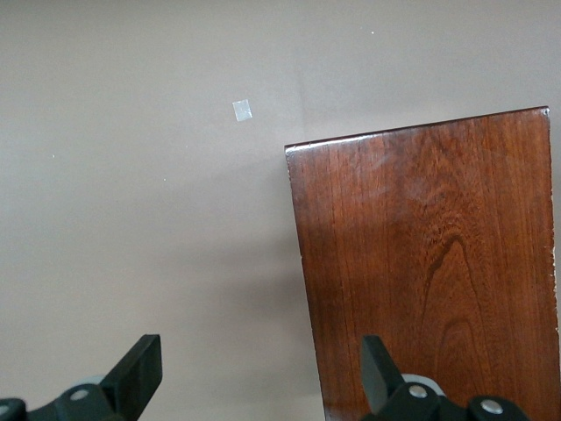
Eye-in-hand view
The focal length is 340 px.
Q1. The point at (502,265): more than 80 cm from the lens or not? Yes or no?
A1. no

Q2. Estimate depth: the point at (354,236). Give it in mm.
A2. 339 mm

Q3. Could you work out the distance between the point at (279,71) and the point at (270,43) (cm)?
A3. 4.3 cm

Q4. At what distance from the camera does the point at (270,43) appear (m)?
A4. 0.513 m

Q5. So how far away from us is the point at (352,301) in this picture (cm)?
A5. 34.8 cm

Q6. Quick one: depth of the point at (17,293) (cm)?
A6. 57.7 cm

